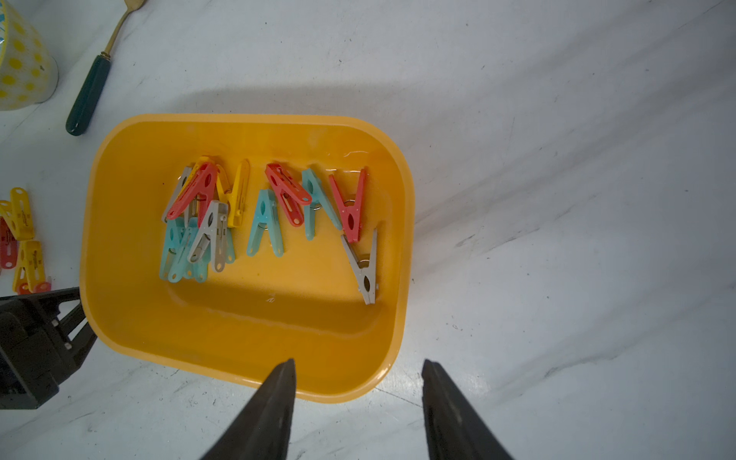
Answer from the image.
### How far does the dozen clothespins near (263, 215) lie from the point of view of this shot?
22.3 cm

### Give me the range from the camera to pixel (516, 130).
19.8 cm

### Estimate how far from the lens pixel (82, 112) is.
27.4 cm

### Say whether pixel (586, 301) is located less than 50 cm from the camera that shot this.
yes

### quick check: pixel (563, 396) or pixel (186, 430) closer to cam?
pixel (563, 396)

### distance from camera to pixel (658, 291)?
17.8 cm

### Depth estimate for pixel (487, 185), please.
20.1 cm

